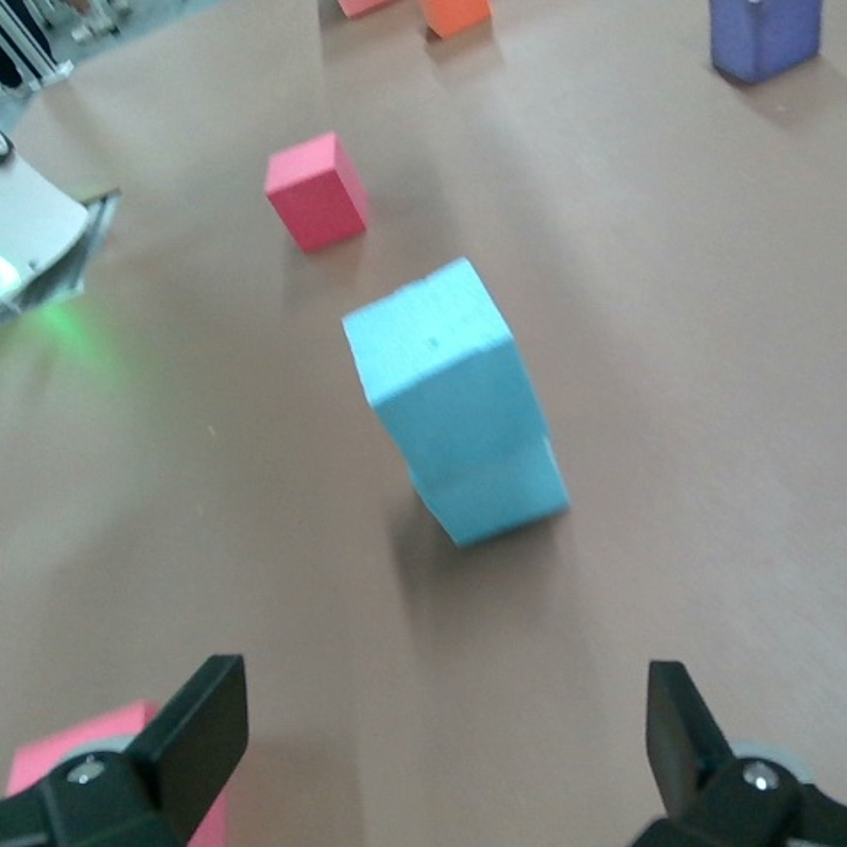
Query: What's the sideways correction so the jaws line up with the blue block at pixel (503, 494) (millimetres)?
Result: 15 millimetres to the right
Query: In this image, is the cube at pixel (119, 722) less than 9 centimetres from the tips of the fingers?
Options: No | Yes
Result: No
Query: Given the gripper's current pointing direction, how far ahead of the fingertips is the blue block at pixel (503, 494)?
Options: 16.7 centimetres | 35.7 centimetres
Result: 16.7 centimetres
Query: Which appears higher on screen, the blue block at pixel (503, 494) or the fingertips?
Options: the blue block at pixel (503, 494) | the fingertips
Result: the blue block at pixel (503, 494)
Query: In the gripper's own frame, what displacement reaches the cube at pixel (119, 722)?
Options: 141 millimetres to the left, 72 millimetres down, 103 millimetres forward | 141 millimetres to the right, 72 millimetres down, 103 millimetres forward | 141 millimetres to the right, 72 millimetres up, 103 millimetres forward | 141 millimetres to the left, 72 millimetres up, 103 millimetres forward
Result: 141 millimetres to the left, 72 millimetres down, 103 millimetres forward
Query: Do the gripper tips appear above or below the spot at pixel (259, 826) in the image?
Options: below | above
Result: above
